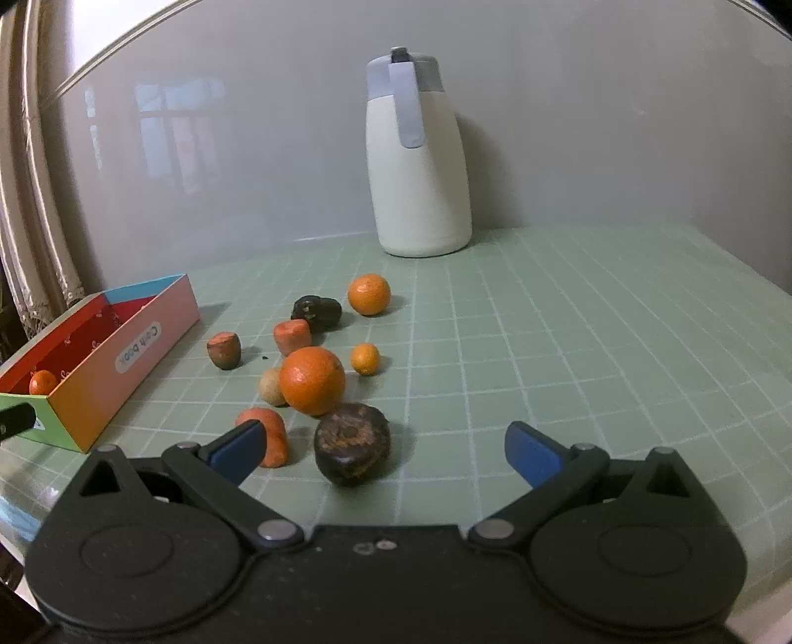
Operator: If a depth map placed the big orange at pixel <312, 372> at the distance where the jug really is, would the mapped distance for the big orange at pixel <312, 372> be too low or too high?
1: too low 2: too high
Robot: 2
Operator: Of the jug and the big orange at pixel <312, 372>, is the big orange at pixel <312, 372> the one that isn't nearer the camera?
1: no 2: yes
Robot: 1
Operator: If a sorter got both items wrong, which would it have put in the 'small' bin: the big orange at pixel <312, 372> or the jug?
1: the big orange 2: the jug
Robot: 2
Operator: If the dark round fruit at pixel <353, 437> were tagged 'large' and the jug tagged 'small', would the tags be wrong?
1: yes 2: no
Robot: 1
